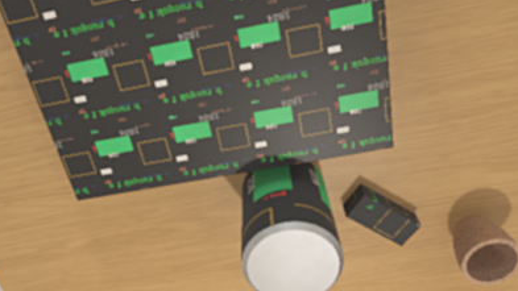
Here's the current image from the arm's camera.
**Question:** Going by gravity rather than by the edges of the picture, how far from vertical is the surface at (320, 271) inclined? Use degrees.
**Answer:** 90

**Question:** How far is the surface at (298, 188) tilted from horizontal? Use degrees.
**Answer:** 90

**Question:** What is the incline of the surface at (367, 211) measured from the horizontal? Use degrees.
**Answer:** 0

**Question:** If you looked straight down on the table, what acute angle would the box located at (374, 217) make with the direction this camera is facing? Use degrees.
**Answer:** 55

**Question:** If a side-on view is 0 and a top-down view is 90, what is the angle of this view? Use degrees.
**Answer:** 64

